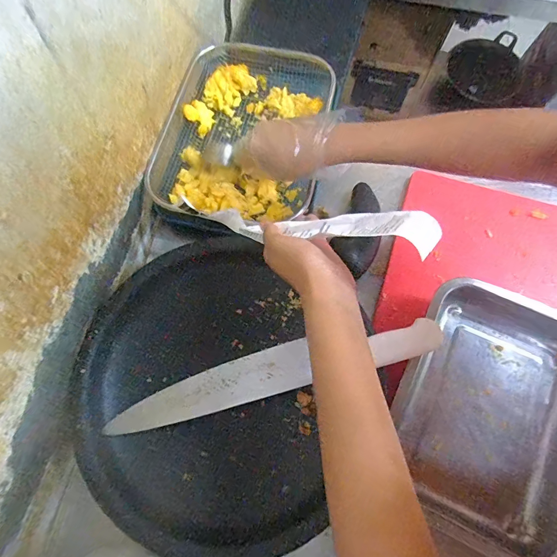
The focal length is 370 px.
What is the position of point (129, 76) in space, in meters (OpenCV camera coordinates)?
(-0.157, -0.214, 0.393)

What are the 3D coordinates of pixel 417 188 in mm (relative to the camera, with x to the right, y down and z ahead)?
(199, -129, 528)

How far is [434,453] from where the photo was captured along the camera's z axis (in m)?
0.423

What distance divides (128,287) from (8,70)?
0.247m

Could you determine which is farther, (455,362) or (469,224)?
(469,224)

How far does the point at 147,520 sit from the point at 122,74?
0.449 meters

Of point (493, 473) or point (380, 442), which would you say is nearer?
point (380, 442)

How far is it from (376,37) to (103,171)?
0.865 meters

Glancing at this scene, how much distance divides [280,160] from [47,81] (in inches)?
8.84

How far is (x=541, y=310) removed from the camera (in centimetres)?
42.0

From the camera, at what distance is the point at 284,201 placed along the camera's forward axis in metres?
0.514

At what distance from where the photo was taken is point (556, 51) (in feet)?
3.484

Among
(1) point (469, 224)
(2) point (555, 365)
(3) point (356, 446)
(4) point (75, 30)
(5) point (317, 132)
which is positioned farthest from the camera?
(1) point (469, 224)

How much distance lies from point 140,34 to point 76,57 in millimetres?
118

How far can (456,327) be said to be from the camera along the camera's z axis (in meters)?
0.461

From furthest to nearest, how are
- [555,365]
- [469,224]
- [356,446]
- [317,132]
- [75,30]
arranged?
1. [469,224]
2. [555,365]
3. [317,132]
4. [75,30]
5. [356,446]

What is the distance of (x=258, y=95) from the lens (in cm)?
57.7

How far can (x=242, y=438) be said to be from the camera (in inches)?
16.24

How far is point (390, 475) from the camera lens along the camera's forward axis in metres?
0.250

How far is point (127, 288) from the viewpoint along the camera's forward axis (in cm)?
44.6

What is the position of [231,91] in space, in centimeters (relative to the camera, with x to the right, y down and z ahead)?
(-7.2, -28.3, 56.2)

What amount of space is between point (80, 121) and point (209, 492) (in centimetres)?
38.4
